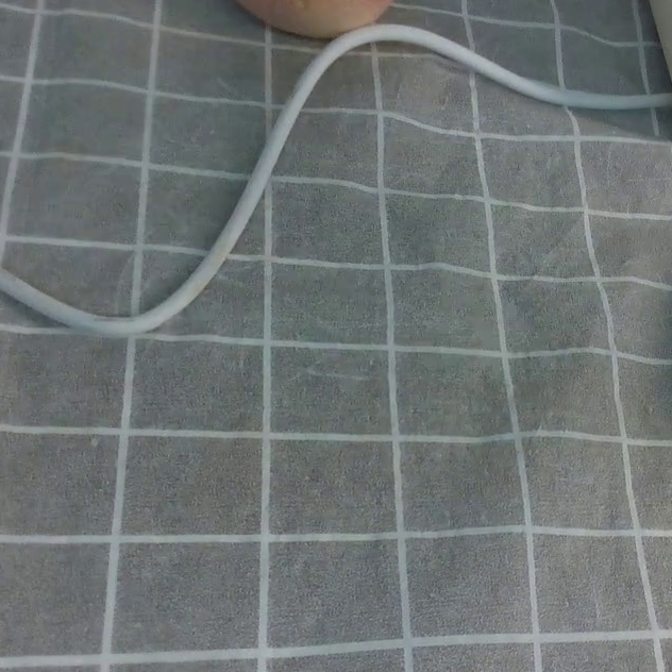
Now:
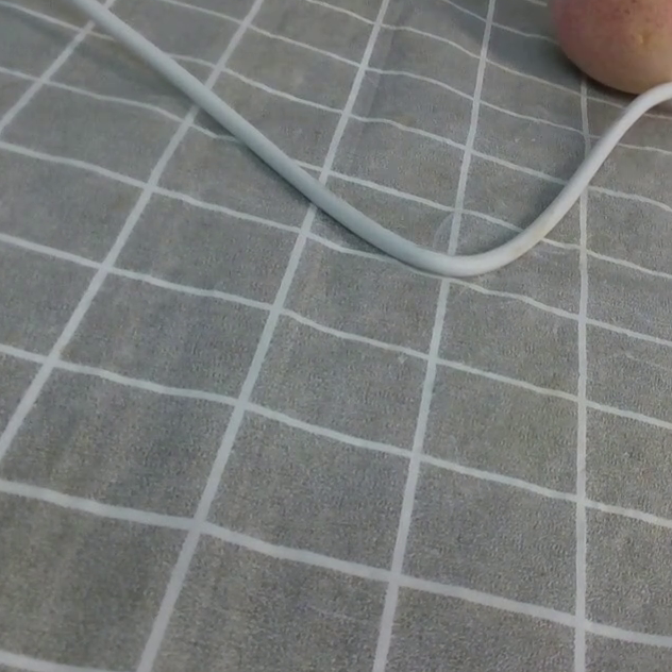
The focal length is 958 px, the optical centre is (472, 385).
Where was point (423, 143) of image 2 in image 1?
[99, 170]
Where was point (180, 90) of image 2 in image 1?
out of view
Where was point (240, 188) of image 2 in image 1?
out of view
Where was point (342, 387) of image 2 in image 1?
[44, 488]
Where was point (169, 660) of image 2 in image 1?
out of view
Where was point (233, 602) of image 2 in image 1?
out of view
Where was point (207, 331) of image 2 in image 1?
out of view
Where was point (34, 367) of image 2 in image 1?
out of view
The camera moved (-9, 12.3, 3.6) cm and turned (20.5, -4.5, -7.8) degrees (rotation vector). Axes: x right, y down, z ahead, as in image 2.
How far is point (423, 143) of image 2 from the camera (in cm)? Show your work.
Same point in image 1: (99, 170)
Lens distortion: small
Corrected for the turn = (99, 170) rotated by (-20.5, 4.5, 7.8) degrees = (199, 476)
Disparity in y = 476 - 143 = 333 px
Pixels from centre = 476 - 385 = 91 px
Depth = (focal length * move down - pixels from centre * move ahead) / disparity = (958 * 12.3 - 91 * 3.6) / 333 = (11783.4 - 327.6) / 333 = 11455.8 / 333 = 34.4 cm
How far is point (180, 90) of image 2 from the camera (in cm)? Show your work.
Same point in image 1: out of view, so can't triangulate
Estimated depth ≈ 31.0 cm
